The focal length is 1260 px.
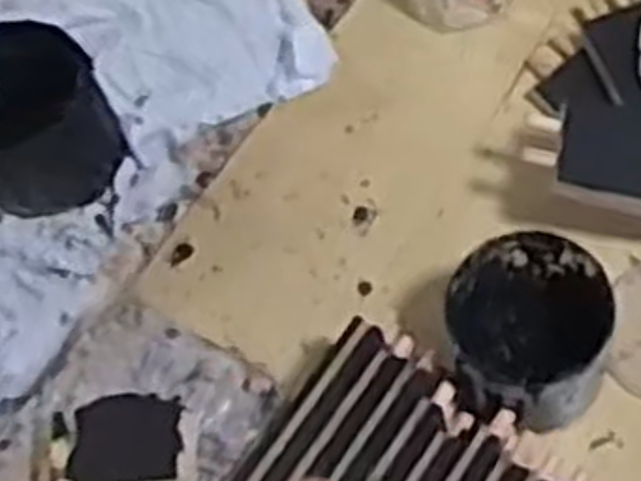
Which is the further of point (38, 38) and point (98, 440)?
point (38, 38)

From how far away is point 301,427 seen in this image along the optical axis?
1.946ft

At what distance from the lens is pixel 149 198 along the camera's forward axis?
0.734 metres

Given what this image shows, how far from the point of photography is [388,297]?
26.64 inches

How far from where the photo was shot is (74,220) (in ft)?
2.392

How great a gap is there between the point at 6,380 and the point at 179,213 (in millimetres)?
127

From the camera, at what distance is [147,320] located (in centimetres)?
61.4

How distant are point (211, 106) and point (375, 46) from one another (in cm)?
9.9

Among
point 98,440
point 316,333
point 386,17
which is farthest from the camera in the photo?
point 386,17

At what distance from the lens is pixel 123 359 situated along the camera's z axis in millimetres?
601

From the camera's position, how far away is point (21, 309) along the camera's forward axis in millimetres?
714

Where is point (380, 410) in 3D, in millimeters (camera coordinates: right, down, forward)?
(28, 79, 591)

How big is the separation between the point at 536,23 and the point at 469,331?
20.6 centimetres

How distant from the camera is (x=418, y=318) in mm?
661

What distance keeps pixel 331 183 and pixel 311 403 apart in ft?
0.497

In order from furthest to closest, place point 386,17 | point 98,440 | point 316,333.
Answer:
point 386,17 → point 316,333 → point 98,440

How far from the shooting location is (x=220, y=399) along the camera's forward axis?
0.591 metres

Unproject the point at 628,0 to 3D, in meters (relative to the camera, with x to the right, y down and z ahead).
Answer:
(0.176, -0.138, 0.713)

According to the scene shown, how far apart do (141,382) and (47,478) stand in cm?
6.1

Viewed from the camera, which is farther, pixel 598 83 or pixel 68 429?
pixel 598 83

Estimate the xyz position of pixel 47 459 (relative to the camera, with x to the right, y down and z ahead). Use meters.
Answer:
(-0.115, 0.094, 0.569)

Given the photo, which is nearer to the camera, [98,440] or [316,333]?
[98,440]

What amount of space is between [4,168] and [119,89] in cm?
10.6
